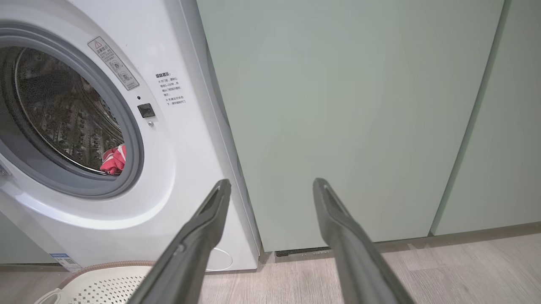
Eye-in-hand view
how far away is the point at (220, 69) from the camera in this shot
around 12.4 inches
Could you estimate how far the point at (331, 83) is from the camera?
around 12.8 inches
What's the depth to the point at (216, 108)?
around 13.9 inches
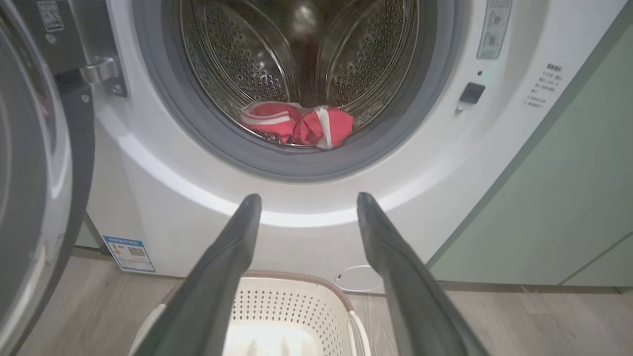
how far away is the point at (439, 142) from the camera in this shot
around 13.2 inches
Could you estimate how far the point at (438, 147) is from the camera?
around 13.4 inches
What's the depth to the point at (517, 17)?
around 9.4 inches
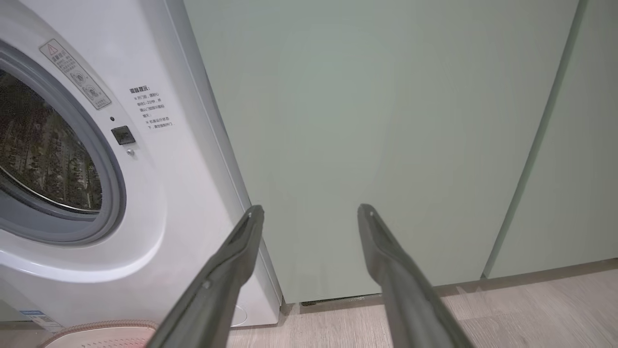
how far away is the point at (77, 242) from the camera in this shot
around 16.6 inches
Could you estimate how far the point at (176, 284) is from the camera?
around 18.1 inches
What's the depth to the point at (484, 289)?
around 22.8 inches
